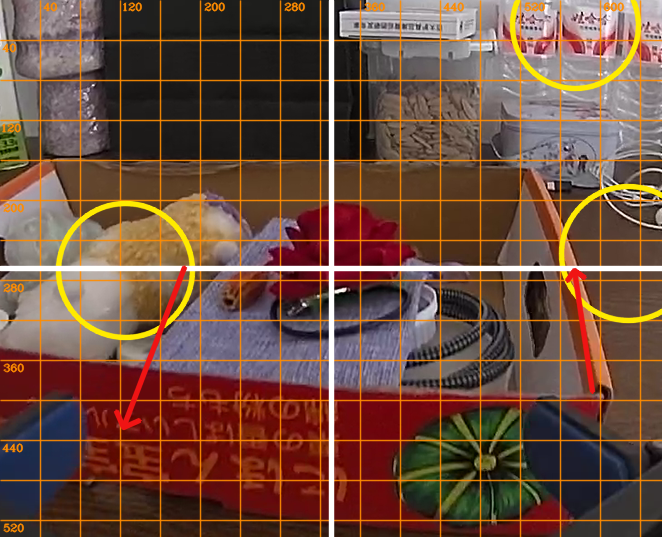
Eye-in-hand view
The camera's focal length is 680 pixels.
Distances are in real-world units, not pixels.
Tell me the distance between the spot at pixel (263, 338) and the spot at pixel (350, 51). 0.402 metres
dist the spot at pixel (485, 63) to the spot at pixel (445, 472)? 0.490 metres
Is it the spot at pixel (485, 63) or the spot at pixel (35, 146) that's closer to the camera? the spot at pixel (485, 63)
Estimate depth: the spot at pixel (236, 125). 0.635 metres
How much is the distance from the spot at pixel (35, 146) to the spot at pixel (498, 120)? 0.514 metres
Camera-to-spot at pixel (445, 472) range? 0.222 metres
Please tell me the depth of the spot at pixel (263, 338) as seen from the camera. 0.259 metres
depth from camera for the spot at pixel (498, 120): 0.625 metres
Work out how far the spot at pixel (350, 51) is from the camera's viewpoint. 0.590 metres
